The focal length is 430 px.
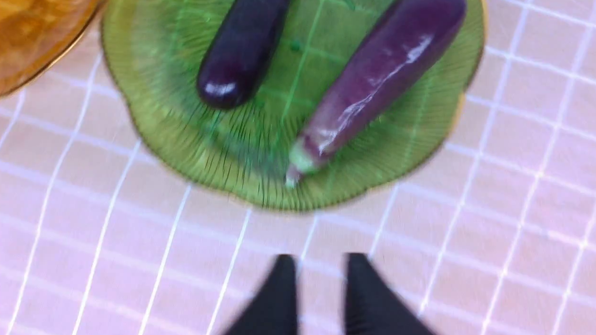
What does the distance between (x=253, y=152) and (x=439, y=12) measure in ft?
0.510

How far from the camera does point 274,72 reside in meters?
0.318

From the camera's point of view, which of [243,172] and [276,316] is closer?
[276,316]

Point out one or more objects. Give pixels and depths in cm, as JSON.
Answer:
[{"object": "green plate", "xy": [183, 137], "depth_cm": 31.0}]

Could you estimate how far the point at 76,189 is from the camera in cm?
32.2

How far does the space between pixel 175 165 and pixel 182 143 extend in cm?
1.8

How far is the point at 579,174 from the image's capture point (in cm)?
31.3

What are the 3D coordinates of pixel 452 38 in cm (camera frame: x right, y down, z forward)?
(9.7, -8.1, 27.2)

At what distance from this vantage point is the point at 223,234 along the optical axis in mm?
319

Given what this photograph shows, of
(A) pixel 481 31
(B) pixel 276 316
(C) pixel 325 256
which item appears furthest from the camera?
(C) pixel 325 256

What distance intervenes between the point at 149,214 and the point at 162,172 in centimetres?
3.3

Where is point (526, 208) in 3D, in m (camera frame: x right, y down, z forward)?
(0.168, 0.030, 0.314)

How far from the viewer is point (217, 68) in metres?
0.276

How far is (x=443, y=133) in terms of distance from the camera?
0.303m

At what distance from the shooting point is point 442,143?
0.312m

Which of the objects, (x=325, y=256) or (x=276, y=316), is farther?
(x=325, y=256)

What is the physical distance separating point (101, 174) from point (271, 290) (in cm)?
26.8

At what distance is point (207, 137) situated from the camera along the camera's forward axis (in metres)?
0.316
